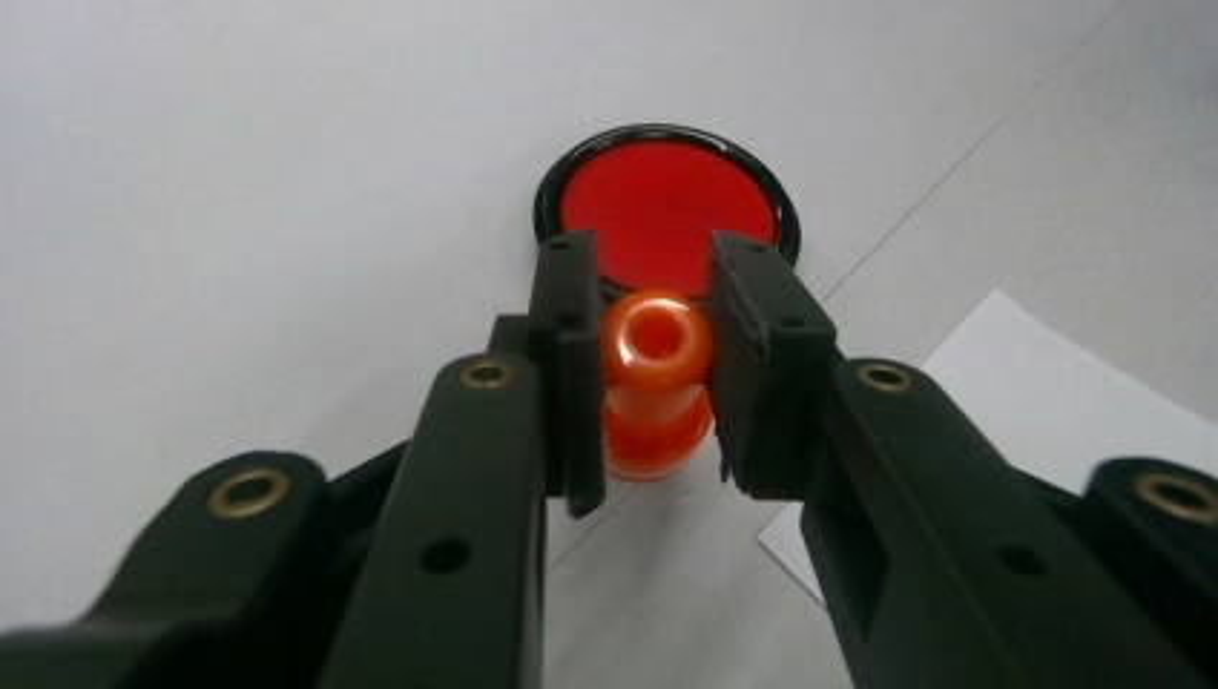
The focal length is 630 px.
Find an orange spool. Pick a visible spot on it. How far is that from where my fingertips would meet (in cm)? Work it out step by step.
Where the fingertips would meet: at (636, 317), depth ≈ 10.8 cm
Orange spool: at (656, 348), depth ≈ 10.4 cm
Ahead = object depth - fingertip depth = 10.4 - 10.8 = -0.4 cm
Right of the fingertips ≈ 0.3 cm
Down from the fingertips ≈ 0.5 cm
Total distance = √(ahead² + right² + down²) = √((-0.4)² + 0.3² + 0.5²) = 0.7 cm
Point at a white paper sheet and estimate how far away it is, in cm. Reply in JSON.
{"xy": [1064, 411], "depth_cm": 15.0}
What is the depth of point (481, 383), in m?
0.075
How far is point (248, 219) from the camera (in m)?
0.164
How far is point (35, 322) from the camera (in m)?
0.143
